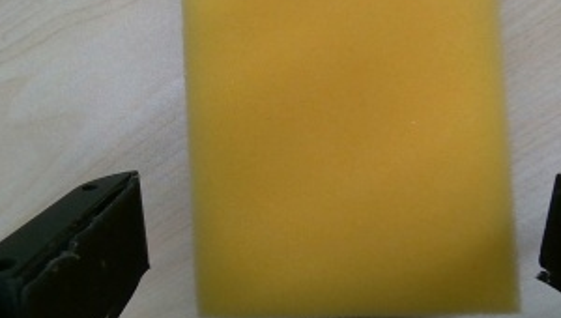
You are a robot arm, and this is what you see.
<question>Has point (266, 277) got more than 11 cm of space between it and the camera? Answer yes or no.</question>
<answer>no</answer>
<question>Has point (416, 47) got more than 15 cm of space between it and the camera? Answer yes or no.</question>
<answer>no</answer>
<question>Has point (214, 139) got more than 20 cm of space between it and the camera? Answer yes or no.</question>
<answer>no</answer>
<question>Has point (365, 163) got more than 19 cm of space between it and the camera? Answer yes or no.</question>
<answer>no</answer>
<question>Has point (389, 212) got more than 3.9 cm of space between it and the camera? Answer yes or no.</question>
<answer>yes</answer>
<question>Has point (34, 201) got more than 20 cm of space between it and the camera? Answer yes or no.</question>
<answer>no</answer>
